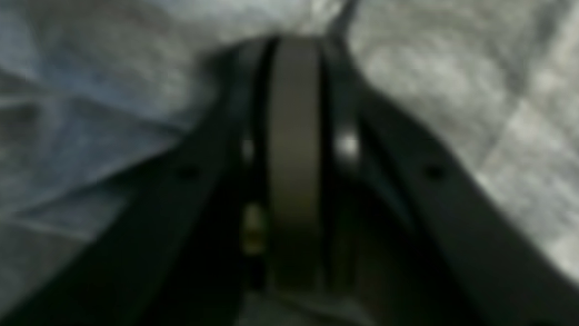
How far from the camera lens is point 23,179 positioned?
109 millimetres

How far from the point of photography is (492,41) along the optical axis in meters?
0.107

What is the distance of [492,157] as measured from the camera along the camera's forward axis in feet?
0.355

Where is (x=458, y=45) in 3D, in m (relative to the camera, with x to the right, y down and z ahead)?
(0.030, -0.021, 0.107)

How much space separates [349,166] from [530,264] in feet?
0.099

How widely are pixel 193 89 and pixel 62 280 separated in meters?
0.049

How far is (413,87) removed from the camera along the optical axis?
0.354ft

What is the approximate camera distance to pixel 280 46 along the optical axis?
10.1 cm

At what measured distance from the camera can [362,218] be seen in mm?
91

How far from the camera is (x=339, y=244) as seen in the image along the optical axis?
0.095 m

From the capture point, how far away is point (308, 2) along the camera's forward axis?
0.342 feet

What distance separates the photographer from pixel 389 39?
0.349ft

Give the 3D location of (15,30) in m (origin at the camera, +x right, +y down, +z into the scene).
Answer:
(-0.046, -0.022, 0.103)

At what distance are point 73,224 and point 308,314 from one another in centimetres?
4.5

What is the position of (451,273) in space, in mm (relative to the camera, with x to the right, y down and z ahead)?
(17, 12, 66)
